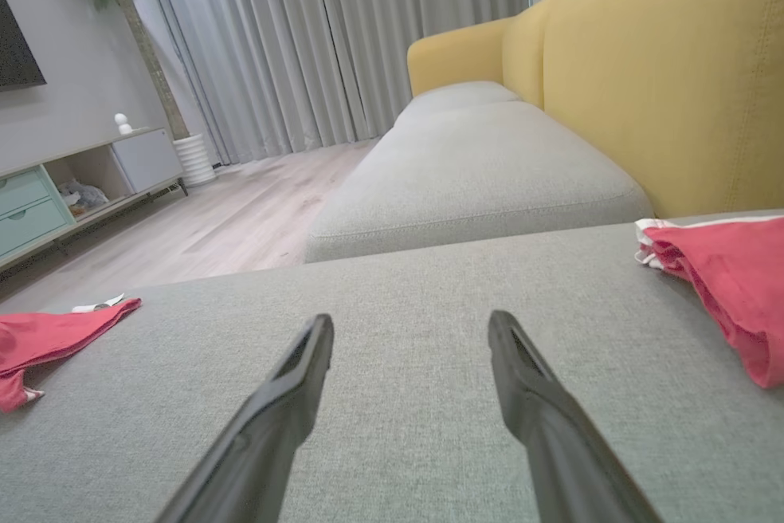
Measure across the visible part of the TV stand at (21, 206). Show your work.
Physical span ~ 36.8 cm
Edges: (6, 172), (41, 249)
Span in pixels = sqrt((41 - 6)**2 + (249 - 172)**2) = 85 px
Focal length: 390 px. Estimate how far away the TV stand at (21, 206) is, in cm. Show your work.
Depth = focal length * physical span / span in pixels = 390 * 36.8 / 85 = 168.8 cm
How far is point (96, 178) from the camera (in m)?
2.366
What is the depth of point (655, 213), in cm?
62.6
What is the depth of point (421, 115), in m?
1.538
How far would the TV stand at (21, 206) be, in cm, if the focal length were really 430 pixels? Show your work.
Depth = focal length * physical span / span in pixels = 430 * 36.8 / 85 = 186.2 cm
